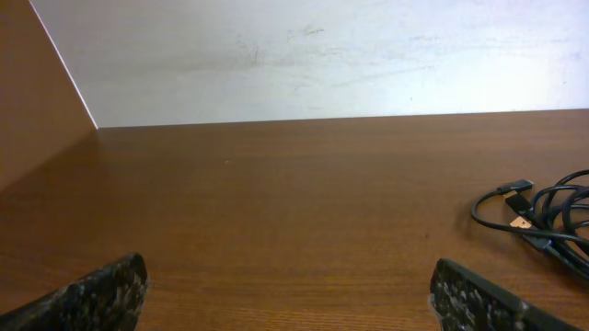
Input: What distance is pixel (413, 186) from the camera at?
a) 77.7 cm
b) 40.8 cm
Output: b
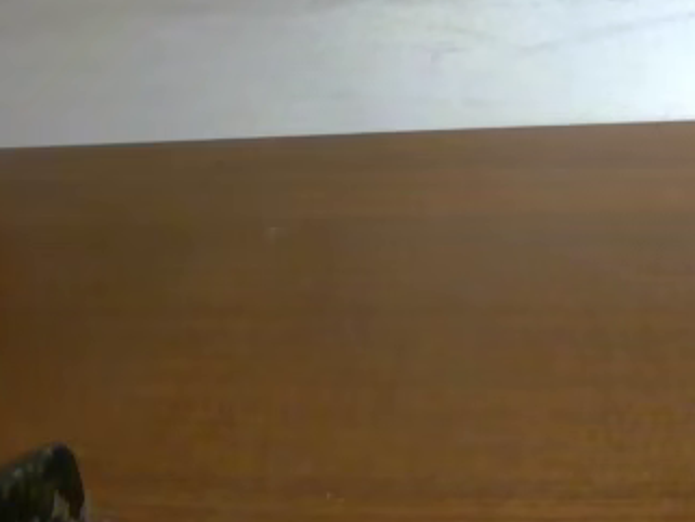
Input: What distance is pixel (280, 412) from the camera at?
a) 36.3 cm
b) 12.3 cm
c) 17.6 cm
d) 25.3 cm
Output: a
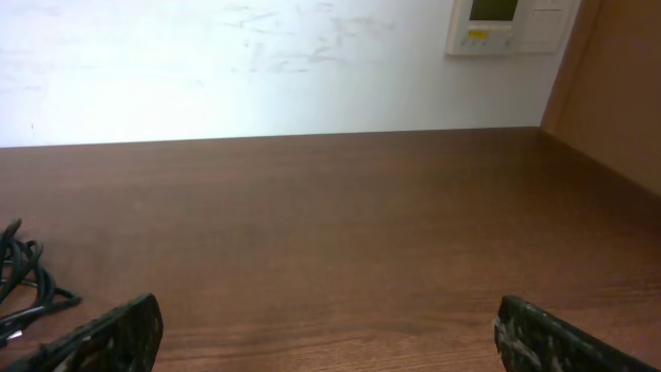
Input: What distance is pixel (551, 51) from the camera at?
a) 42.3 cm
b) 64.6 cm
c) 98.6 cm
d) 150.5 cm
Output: b
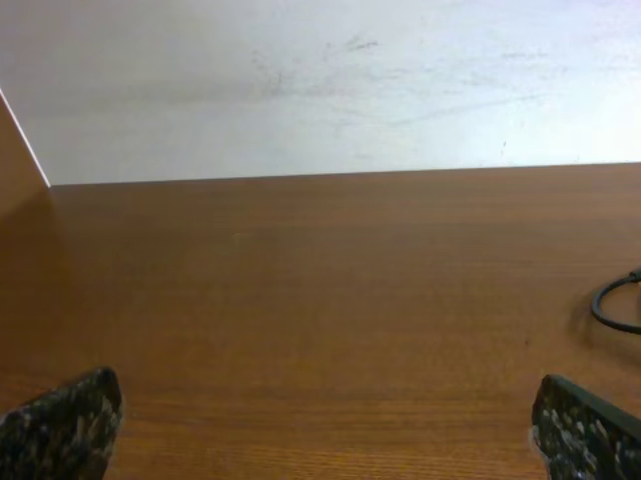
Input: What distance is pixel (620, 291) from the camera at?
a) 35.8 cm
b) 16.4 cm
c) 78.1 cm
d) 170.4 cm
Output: a
